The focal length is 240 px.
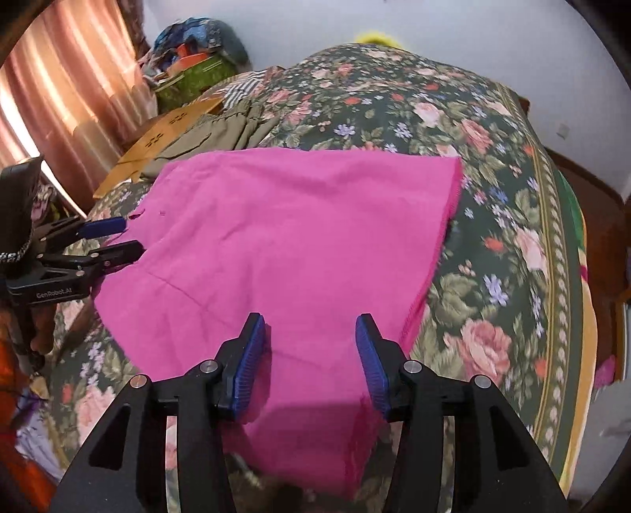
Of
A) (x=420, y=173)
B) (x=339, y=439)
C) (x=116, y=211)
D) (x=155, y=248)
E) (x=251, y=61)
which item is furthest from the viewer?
(x=251, y=61)

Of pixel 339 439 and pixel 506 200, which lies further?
pixel 506 200

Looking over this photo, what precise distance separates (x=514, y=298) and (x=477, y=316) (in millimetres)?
44

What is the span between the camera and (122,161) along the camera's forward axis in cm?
64.0

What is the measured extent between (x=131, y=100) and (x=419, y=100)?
1.847 metres

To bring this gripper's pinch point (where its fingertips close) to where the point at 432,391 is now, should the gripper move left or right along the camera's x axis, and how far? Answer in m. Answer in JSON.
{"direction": "right", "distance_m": 0.038}

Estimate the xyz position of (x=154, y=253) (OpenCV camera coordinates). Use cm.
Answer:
(-11.5, -0.6, 15.6)

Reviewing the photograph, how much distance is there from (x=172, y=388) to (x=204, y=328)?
2.17 inches

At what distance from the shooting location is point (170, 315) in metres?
0.123

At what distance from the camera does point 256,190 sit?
0.193 metres

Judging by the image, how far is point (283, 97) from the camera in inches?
17.82

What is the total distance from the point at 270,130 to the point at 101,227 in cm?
27.7

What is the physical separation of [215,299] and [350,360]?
81 millimetres

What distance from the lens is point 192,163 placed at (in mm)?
228

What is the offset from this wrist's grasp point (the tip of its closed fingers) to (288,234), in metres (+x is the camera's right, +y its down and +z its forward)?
(-0.015, -0.055, 0.033)

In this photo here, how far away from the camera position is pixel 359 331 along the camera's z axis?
0.107 metres

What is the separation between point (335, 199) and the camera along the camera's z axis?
0.181m

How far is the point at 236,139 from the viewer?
12.60 inches

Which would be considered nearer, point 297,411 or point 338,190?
point 297,411

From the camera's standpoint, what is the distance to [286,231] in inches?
6.47

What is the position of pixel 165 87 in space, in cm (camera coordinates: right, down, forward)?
(-97.0, -118.2, 111.2)

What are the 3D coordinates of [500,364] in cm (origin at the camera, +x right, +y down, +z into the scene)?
(12.4, 6.7, 11.0)

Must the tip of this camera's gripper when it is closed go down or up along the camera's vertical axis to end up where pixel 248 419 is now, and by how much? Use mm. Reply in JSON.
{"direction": "down", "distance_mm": 32}

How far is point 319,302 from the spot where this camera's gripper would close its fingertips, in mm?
15

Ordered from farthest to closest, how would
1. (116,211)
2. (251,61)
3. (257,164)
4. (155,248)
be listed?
(251,61)
(116,211)
(257,164)
(155,248)

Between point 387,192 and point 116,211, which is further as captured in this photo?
point 116,211

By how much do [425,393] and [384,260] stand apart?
94 millimetres
